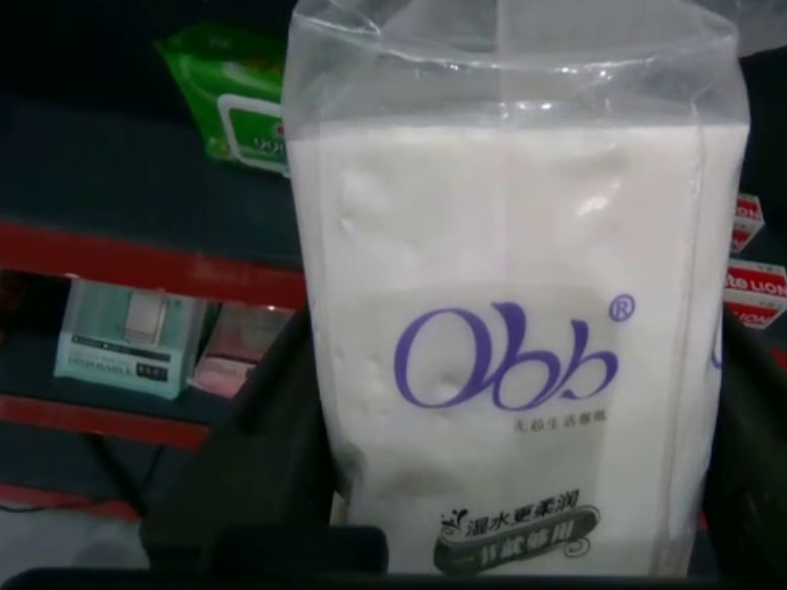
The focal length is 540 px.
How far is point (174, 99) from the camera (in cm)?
49.3
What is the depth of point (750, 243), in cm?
50.6
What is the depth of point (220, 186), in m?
0.469
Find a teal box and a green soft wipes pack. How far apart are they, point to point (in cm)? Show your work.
Teal box: pixel (130, 335), depth: about 75.4 cm
Green soft wipes pack: pixel (225, 59), depth: about 41.3 cm
Offset in the image plane: about 36.6 cm
Depth offset = 75.4 - 41.3 = 34.1 cm
Total distance = sqrt(offset in the image plane^2 + depth offset^2) = sqrt(36.6^2 + 34.1^2) = 50.0 cm
